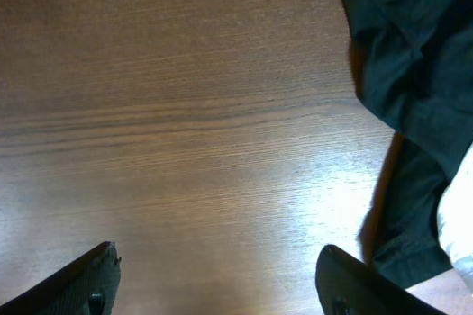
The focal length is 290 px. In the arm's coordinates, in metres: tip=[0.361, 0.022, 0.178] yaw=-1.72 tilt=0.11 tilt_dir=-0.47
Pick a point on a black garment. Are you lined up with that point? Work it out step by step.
Black garment: pixel (431, 34)
Going straight down, the gripper lands at: (211, 125)
Error right in the picture: about 0.181 m
Error up in the picture: about 0.080 m
Picture right, in the arm's axes = (cos(yaw), sin(yaw)) = (cos(-1.72), sin(-1.72)) = (-0.149, -0.989)
Picture up, in the arm's axes = (-sin(yaw), cos(yaw)) = (0.989, -0.149)
Move = error right * picture right + error up * picture up = 0.181 * (-0.149, -0.989) + 0.080 * (0.989, -0.149) = (0.052, -0.191) m
Goal = tip + move = (0.361, 0.022) + (0.052, -0.191) = (0.413, -0.169) m
Distance to move = sqrt(0.052^2 + (-0.191)^2) = 0.198 m
Lined up (within 0.02 m)? 0.198 >= 0.02, so no
